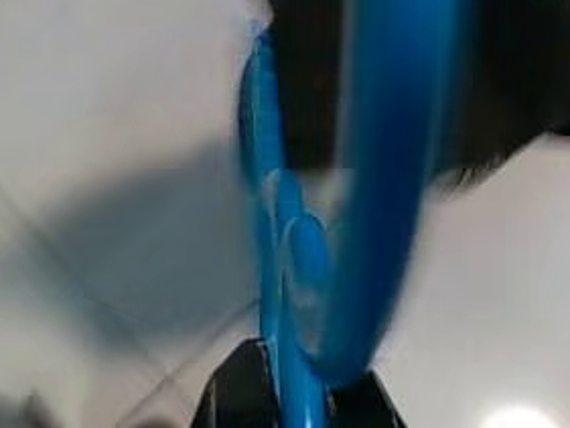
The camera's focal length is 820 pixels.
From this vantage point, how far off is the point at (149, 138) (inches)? 34.8 inches
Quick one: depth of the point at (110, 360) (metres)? 0.813 metres
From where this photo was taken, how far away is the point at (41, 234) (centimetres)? 85.2 centimetres
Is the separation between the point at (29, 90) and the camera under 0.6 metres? no
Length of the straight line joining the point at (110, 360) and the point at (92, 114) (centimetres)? 26.9 centimetres
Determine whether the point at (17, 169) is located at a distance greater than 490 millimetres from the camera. yes
